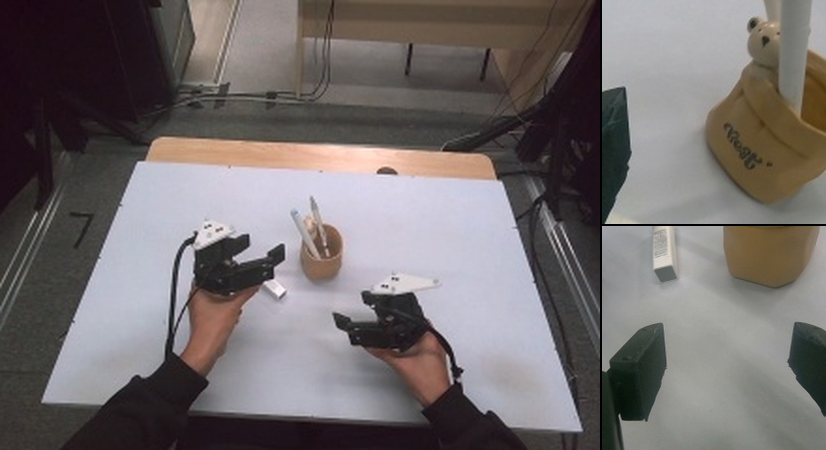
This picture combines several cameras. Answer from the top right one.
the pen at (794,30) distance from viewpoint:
0.142 metres
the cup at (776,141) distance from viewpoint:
0.179 metres
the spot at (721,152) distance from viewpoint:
0.215 metres
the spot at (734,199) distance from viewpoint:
0.212 metres
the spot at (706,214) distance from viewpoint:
0.199 metres
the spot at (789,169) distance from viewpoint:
0.185 metres
